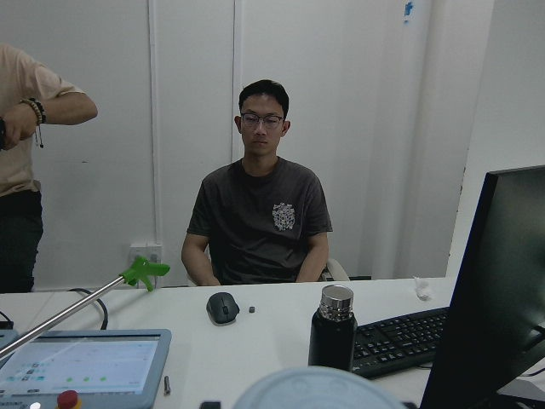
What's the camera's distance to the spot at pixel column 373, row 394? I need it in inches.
Approx. 8.1 inches.
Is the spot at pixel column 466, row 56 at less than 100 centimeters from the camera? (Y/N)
N.
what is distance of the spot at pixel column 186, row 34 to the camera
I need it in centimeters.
Approx. 198.6 centimeters.
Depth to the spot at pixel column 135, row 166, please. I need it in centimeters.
Approx. 211.8 centimeters.
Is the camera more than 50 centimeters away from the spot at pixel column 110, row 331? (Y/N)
Y.
